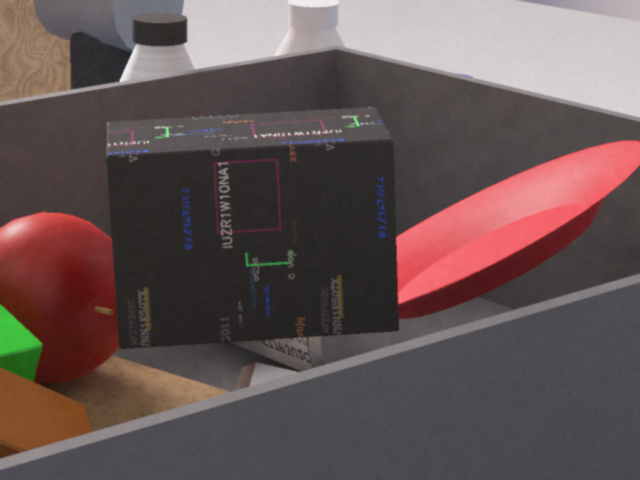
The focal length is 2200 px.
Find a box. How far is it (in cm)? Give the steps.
Pixel: (253, 227)
Endpoints: (112, 235), (395, 217)
Apparent size = √((395 − 112)² + (235 − 217)²) = 284 px
Physical size ≈ 11.4 cm
Distance from the camera = focal length × physical size ÷ apparent size = 2200 × 11.4 ÷ 284 = 88.3 cm
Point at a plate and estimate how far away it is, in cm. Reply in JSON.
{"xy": [506, 228], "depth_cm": 102.8}
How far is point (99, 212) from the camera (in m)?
1.151
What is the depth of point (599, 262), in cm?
111.6
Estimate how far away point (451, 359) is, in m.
0.768
